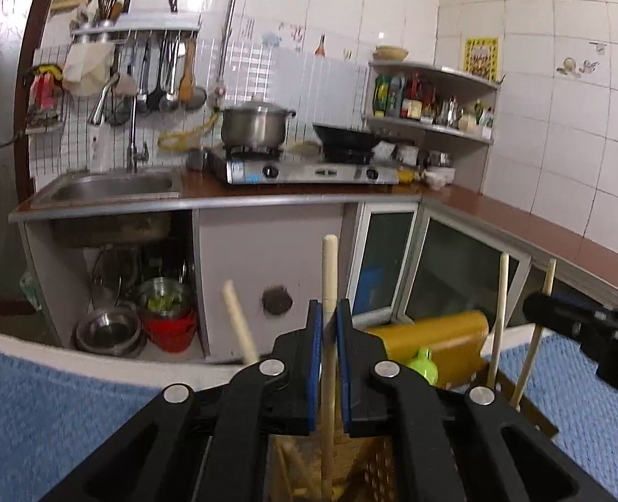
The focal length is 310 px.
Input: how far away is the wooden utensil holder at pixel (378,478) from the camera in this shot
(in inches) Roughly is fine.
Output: 7
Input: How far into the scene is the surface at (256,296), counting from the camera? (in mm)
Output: 1143
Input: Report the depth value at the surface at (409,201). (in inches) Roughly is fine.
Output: 48
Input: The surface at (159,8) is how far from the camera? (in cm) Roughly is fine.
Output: 91
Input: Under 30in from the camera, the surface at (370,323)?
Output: no
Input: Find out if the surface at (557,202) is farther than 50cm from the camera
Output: yes
